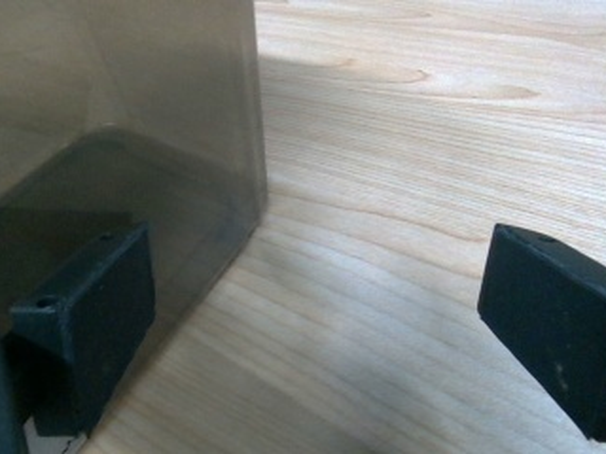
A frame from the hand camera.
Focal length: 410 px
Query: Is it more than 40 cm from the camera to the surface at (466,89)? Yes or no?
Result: No
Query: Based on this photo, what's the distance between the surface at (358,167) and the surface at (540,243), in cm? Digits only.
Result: 10.3
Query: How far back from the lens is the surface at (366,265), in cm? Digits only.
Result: 15.0
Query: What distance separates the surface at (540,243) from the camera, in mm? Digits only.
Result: 85
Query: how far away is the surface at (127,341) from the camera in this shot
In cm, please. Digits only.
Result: 7.8
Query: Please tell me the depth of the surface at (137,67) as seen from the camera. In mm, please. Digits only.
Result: 89
